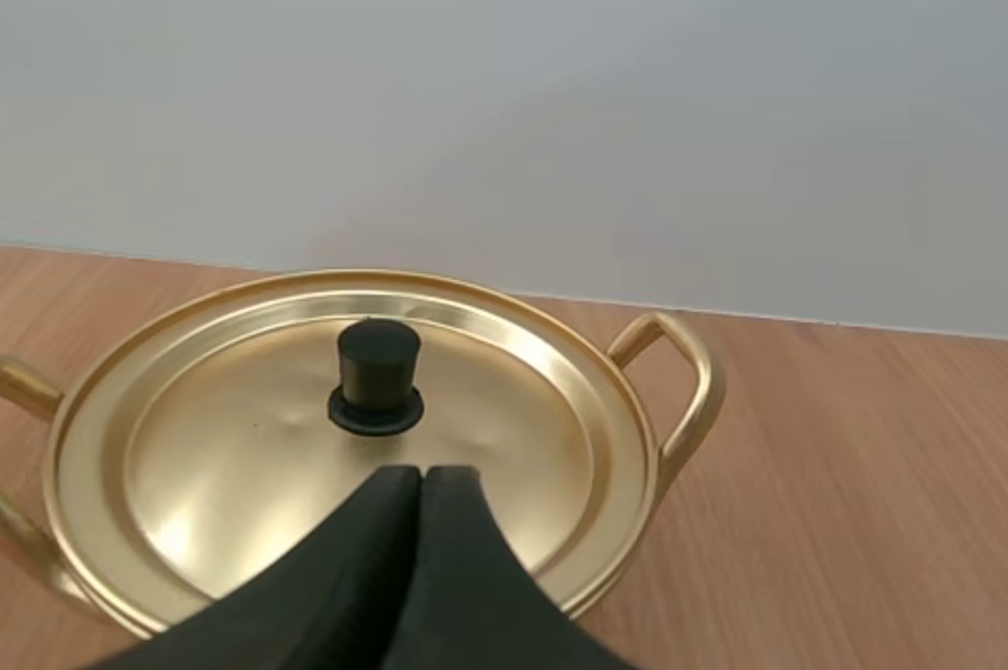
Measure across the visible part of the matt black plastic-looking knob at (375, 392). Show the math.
True size: about 3.2 cm
Edges: (375, 319), (375, 435)
Apparent size = 435 - 319 = 116 px
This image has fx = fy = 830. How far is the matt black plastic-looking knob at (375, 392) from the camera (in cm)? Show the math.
Depth = focal length * true size / apparent size = 830 * 3.2 / 116 = 22.9 cm
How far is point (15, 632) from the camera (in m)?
0.24
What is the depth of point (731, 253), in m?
0.44
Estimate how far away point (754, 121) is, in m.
0.40
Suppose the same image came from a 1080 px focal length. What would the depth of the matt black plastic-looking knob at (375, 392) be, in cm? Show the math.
Depth = focal length * true size / apparent size = 1080 * 3.2 / 116 = 29.8 cm
